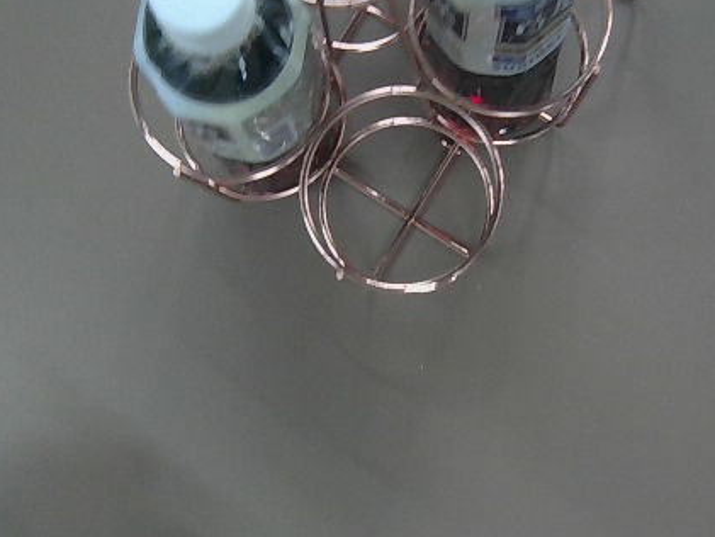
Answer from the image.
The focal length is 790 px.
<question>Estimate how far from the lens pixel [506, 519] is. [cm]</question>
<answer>The depth is 42.5 cm.</answer>
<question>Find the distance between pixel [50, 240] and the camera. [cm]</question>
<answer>About 45.1 cm.</answer>
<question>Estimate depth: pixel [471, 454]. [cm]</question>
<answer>It's about 42.8 cm away.</answer>
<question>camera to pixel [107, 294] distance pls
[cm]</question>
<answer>Maybe 44.8 cm.</answer>
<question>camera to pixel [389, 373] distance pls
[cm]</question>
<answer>Maybe 43.3 cm.</answer>
